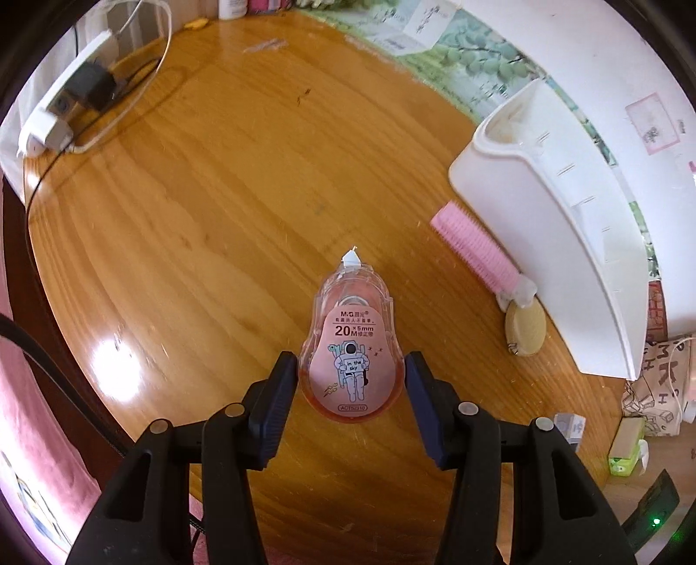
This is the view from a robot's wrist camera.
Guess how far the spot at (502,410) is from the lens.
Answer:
About 0.187 m.
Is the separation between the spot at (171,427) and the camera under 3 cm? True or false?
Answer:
False
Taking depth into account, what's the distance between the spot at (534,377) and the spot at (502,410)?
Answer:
About 0.052 m apart.
